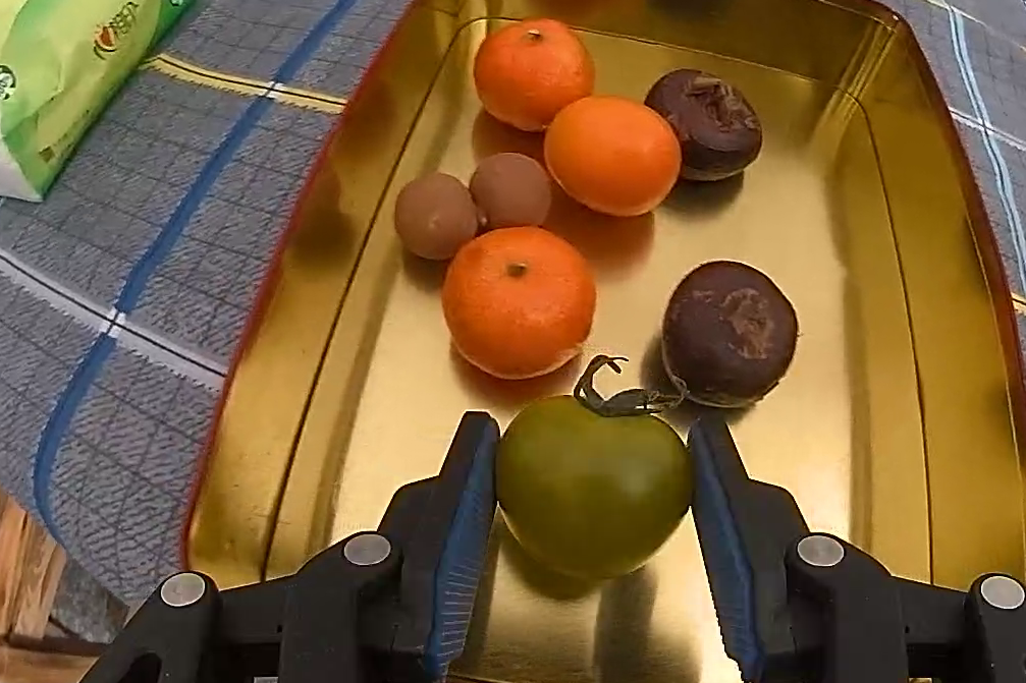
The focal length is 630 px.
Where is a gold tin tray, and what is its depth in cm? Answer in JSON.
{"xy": [896, 425], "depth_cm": 17.2}
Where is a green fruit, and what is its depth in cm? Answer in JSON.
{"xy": [590, 471], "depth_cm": 10.6}
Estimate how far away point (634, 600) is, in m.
0.138
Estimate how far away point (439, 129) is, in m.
0.210
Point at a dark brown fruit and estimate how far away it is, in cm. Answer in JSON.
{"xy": [726, 325], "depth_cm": 15.5}
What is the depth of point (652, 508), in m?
0.107
